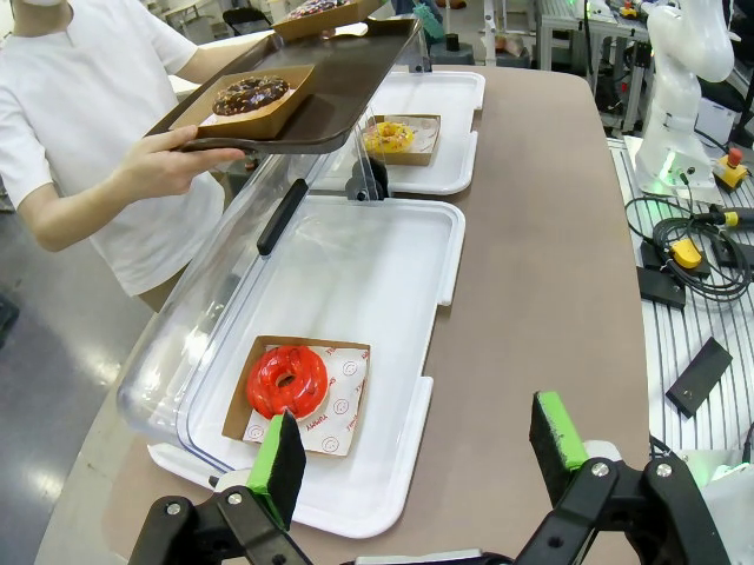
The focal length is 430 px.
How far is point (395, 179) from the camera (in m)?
0.676
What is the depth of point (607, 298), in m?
0.496
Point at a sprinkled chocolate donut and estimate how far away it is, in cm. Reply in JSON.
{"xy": [250, 94], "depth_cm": 41.9}
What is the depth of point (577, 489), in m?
0.079
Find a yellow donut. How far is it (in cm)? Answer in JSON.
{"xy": [389, 138], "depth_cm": 72.7}
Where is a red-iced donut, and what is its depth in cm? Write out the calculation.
Pixel: (289, 377)
Edges: (247, 382), (328, 382)
Span in the image = 328 - 247 = 81 px
True span ≈ 9.0 cm
Distance from the camera = focal length × true span / span in the image = 430 × 9.0 / 81 = 47.8 cm
